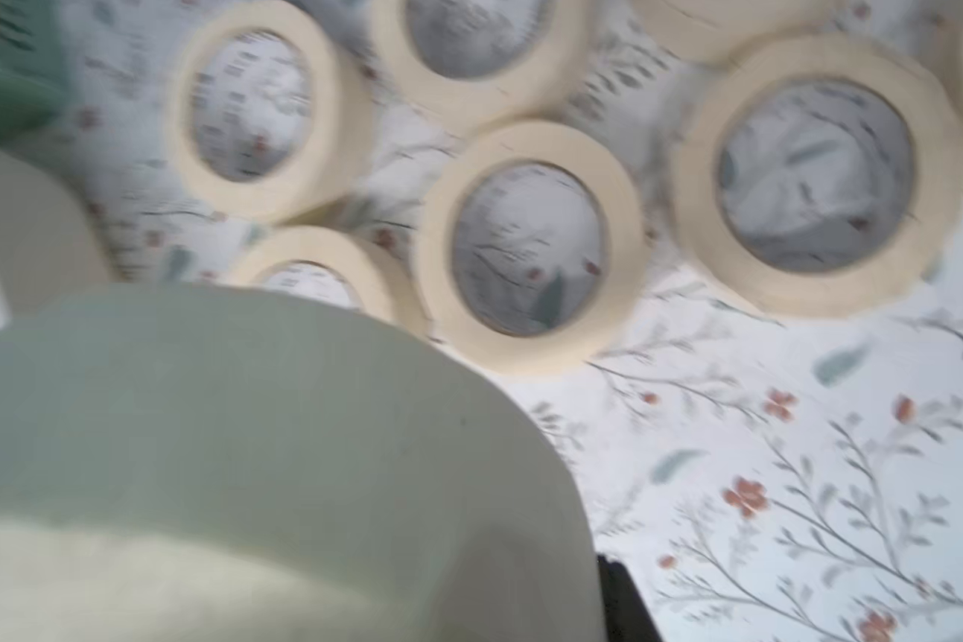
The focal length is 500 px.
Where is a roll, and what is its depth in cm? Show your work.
Pixel: (290, 183)
Edges: (188, 42), (342, 196)
Size in the image = sqrt((342 - 188)^2 + (196 - 42)^2) = 218 px
Actual size: about 12.3 cm
Depth = focal length * actual size / size in the image = 500 * 12.3 / 218 = 28.2 cm
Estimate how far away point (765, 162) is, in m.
0.26
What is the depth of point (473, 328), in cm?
24.9
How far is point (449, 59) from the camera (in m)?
0.30
